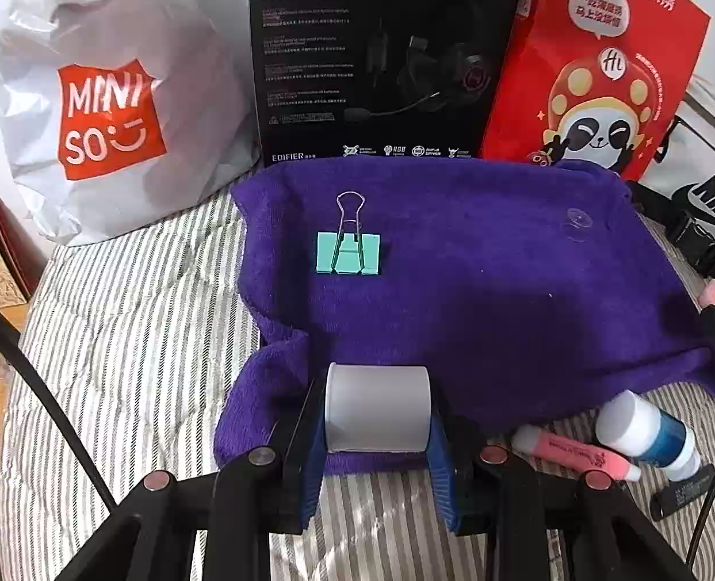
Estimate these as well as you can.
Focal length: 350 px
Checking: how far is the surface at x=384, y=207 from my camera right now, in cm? 27.5
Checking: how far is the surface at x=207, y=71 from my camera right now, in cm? 19.6
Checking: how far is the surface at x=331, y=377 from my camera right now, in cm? 10.4
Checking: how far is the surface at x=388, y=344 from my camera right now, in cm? 20.8
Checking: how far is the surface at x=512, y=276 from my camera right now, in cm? 24.3
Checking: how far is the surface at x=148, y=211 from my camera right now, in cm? 25.1
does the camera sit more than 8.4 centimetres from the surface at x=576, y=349 yes
